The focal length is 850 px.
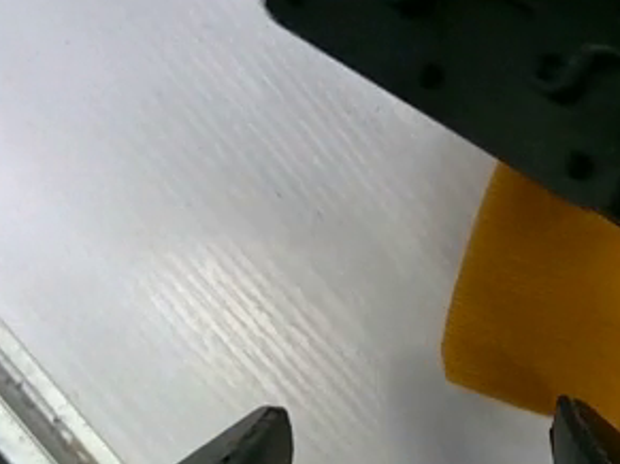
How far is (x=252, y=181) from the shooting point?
208 mm

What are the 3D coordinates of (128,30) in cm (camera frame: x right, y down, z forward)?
(-4.2, -4.8, 21.8)

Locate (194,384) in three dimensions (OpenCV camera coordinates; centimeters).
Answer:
(-2.7, 3.7, 20.7)

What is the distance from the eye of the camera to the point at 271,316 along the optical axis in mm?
204

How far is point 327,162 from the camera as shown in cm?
20.3

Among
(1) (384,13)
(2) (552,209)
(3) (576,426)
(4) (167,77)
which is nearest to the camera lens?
(1) (384,13)

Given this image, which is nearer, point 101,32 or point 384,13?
point 384,13

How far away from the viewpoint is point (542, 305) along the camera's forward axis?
0.569 feet

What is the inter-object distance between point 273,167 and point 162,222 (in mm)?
30

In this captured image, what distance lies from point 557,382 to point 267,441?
74 mm

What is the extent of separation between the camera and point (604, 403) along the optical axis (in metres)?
0.170

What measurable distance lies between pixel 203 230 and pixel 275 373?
0.126 ft

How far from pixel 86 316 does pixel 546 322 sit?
0.112 m

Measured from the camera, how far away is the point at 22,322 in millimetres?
219

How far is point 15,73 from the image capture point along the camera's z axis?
224 mm

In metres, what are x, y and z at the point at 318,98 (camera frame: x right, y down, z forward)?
(0.003, -0.031, 0.205)

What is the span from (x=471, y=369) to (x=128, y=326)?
8.6 cm

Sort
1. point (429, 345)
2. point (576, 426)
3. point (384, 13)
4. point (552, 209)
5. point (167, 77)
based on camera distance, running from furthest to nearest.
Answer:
1. point (167, 77)
2. point (429, 345)
3. point (552, 209)
4. point (576, 426)
5. point (384, 13)

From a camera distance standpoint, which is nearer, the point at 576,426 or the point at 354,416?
the point at 576,426

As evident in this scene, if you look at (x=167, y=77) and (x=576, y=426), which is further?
(x=167, y=77)

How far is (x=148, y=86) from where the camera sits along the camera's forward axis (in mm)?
216

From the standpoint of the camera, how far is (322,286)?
0.201 metres

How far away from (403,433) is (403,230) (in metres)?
0.047
